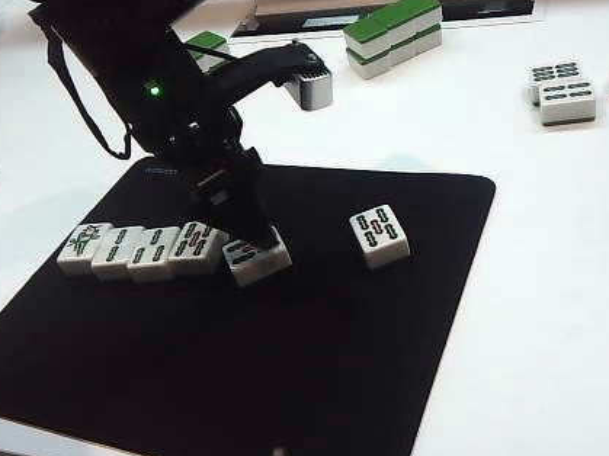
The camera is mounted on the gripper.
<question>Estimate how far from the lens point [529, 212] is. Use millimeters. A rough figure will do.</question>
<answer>485 mm</answer>
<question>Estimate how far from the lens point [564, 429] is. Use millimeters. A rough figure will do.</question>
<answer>355 mm</answer>
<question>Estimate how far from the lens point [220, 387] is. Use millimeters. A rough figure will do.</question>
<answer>440 mm</answer>
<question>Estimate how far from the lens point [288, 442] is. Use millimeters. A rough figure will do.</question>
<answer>394 mm</answer>
